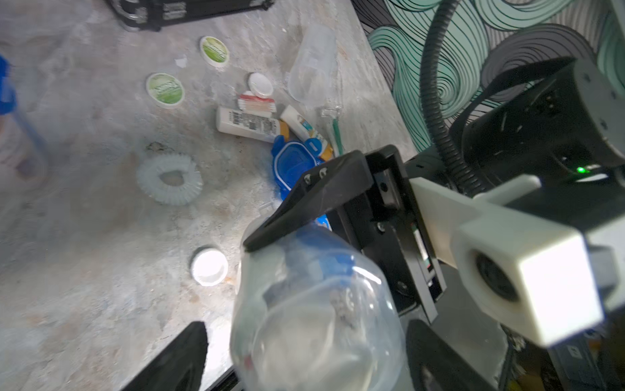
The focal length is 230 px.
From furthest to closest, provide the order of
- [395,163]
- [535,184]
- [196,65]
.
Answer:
1. [196,65]
2. [395,163]
3. [535,184]

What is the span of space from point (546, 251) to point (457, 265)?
32 millimetres

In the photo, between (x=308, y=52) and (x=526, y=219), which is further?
(x=308, y=52)

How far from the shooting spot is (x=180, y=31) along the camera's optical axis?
1.148 ft

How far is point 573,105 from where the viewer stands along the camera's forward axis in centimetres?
13.0

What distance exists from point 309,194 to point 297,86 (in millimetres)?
398

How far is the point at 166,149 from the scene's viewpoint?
302 mm

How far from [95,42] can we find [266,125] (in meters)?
0.234

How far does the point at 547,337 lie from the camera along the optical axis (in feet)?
0.233

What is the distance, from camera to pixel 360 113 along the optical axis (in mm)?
573

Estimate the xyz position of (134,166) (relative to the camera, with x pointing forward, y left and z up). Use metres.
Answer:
(0.276, 0.225, 0.035)

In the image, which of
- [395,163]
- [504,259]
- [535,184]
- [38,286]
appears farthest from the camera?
[38,286]

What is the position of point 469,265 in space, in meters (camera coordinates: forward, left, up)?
(0.091, -0.061, -0.026)

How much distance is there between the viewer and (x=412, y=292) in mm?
144

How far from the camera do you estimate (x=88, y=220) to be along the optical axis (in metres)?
0.240

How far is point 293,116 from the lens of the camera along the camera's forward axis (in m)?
0.416

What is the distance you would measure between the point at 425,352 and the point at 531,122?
5.89 inches

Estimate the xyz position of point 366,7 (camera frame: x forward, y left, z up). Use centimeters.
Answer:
(72.7, -16.7, 54.9)

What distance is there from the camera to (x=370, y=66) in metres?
0.654

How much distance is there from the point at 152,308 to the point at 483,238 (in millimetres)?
323

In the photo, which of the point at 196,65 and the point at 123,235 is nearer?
the point at 123,235

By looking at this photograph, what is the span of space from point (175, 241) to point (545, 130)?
356mm
